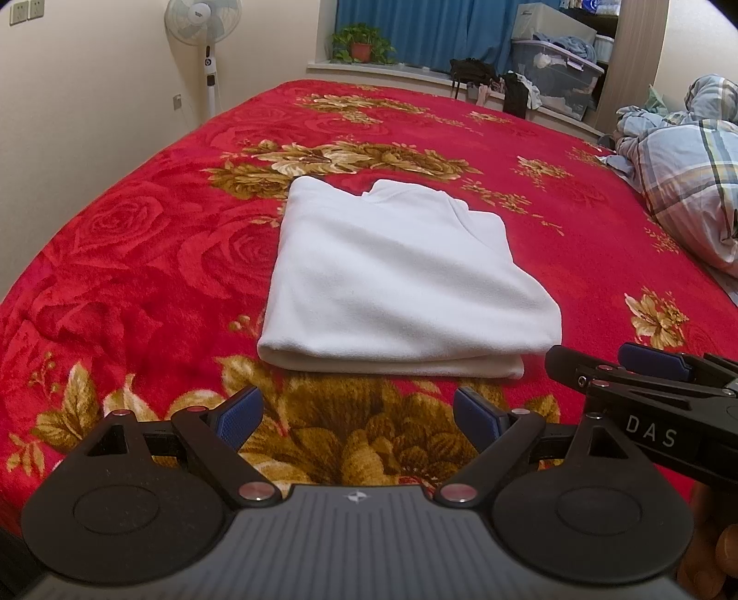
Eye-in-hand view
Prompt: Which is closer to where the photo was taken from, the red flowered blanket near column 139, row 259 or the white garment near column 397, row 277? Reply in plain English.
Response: The closer one is the white garment.

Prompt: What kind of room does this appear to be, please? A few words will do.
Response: It looks like a bedroom.

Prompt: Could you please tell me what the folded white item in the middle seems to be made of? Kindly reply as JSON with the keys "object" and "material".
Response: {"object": "folded white item", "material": "soft fabric"}

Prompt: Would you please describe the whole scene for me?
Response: A folded white garment lies on a red blanket with a golden flower pattern, with a dark gripper marked "DAS" in the foreground. Checked bedding is bunched up on the right. Farther back there are a standing fan, a potted plant on a ledge, blue curtains and a clear storage bin.

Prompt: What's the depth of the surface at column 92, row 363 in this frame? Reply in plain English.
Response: It's roughly 23.6 cm from the lens.

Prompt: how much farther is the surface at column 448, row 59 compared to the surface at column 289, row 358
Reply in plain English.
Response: That's about 177.9 cm.

